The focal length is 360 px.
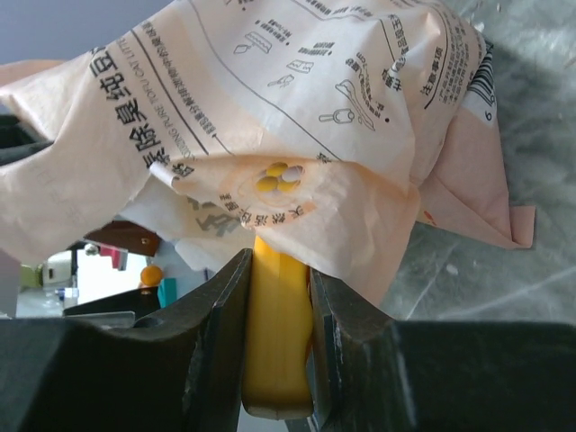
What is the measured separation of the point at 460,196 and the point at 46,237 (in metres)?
0.20

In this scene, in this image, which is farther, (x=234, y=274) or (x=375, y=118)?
(x=375, y=118)

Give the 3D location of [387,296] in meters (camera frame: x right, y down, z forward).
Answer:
(0.067, 0.060, 0.258)

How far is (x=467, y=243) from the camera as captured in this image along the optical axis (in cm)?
20.7

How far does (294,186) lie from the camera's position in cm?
14.0

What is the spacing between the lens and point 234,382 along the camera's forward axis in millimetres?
95

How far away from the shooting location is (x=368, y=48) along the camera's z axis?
14.4cm

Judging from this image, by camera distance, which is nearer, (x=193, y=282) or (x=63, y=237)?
(x=63, y=237)

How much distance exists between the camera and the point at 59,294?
2.69 metres

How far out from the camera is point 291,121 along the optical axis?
139 mm

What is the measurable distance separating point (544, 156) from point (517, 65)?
5.2 cm

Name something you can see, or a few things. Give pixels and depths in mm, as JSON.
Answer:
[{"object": "yellow-orange scoop", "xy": [279, 337], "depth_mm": 108}]

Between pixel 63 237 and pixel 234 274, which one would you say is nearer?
pixel 234 274

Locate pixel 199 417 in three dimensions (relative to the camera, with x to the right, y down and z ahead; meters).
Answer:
(-0.019, 0.040, 0.070)

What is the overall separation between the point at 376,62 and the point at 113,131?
0.12m

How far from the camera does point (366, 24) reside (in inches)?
5.85

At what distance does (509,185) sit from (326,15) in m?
0.13

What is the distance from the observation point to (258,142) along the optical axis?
0.459 feet
